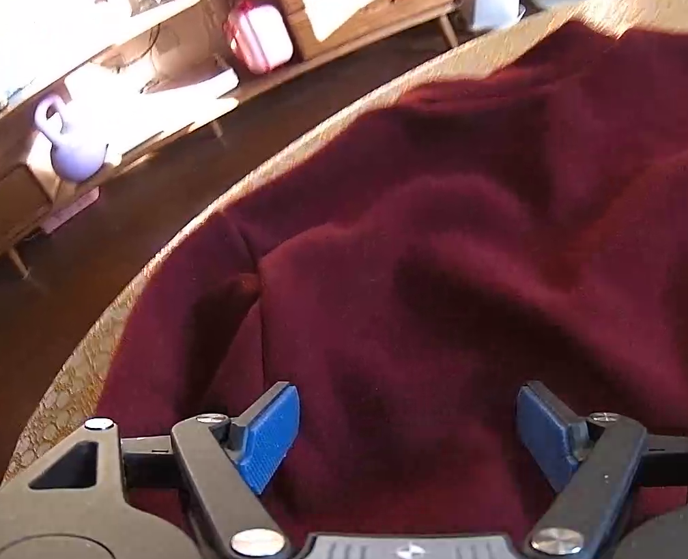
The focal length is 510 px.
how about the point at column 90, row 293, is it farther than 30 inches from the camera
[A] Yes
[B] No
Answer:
A
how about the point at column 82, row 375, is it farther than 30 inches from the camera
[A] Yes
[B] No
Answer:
B
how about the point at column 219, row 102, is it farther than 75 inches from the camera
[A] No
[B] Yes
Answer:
A
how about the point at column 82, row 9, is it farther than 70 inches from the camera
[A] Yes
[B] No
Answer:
B
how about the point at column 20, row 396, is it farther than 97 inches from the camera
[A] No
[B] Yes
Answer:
A
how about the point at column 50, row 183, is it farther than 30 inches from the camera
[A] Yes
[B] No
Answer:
A
